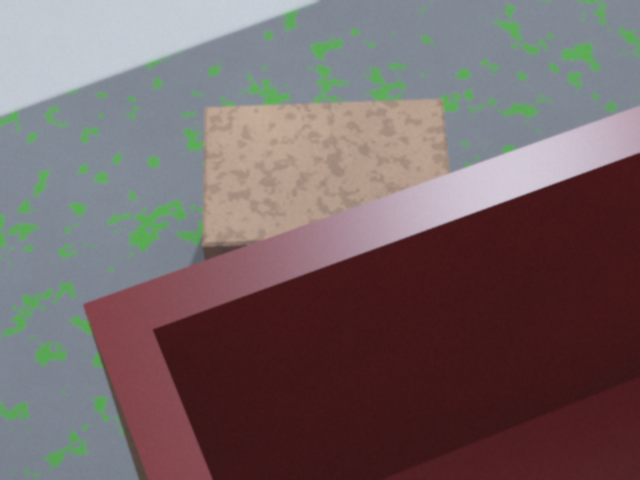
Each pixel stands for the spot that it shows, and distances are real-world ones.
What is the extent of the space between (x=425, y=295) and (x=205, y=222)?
89 millimetres

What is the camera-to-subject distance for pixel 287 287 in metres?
0.268

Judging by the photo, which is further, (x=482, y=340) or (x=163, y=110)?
(x=163, y=110)

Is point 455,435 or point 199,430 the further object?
point 455,435

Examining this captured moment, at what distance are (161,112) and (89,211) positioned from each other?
4.2cm

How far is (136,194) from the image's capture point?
1.389 ft

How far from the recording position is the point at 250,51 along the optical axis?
45.3cm

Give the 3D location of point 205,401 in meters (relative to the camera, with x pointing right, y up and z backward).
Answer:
(-0.024, -0.034, -0.293)

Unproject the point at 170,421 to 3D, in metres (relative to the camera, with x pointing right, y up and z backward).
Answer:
(-0.027, -0.033, -0.251)

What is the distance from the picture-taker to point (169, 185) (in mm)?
425

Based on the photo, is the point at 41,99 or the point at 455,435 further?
the point at 41,99

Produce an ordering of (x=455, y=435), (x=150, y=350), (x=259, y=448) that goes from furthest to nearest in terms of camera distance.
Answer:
(x=455, y=435), (x=259, y=448), (x=150, y=350)

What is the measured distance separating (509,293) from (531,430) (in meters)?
0.079

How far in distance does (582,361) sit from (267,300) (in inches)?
4.72

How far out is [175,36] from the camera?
1671mm

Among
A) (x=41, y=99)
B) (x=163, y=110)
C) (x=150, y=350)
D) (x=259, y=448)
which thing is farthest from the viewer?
(x=41, y=99)

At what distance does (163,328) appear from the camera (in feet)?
0.860

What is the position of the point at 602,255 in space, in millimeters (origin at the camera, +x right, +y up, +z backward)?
(63, -3, -313)

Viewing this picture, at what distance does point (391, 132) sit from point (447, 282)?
0.308 feet

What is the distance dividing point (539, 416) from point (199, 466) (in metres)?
0.155

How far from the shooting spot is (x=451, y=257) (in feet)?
0.935

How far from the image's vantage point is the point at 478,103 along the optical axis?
44.0cm

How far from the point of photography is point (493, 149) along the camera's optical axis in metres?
0.430
